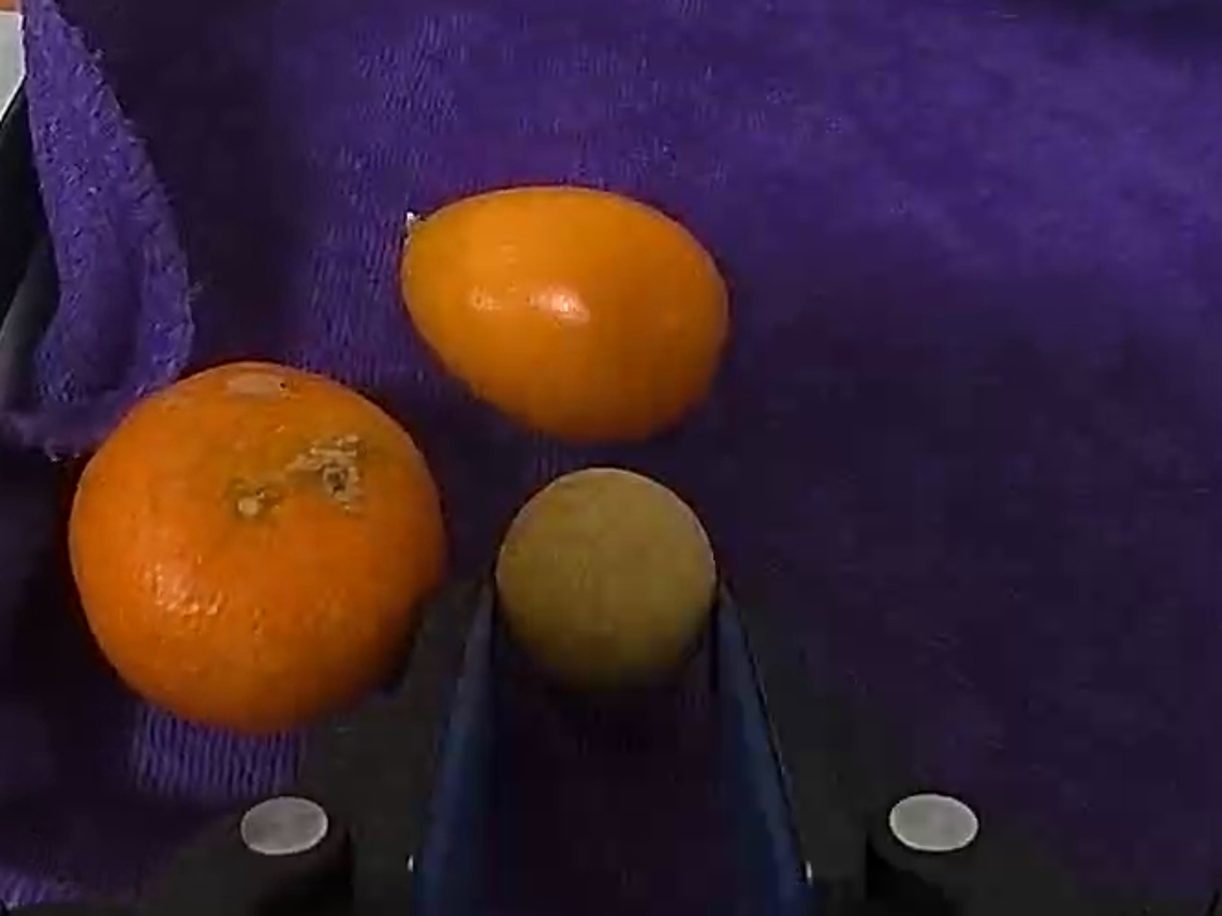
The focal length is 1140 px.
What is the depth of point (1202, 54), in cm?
22.0
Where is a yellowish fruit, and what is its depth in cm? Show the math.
Pixel: (603, 568)
Endpoints: (528, 501), (685, 657)
Apparent span = sqrt((685 - 528)^2 + (657 - 501)^2) = 221 px
Real span ≈ 2.3 cm
Depth = focal length * real span / apparent span = 1140 * 2.3 / 221 = 11.9 cm
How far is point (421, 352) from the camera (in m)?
0.154
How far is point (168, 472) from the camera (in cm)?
10.7
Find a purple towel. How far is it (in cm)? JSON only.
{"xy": [1136, 260], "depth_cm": 19.2}
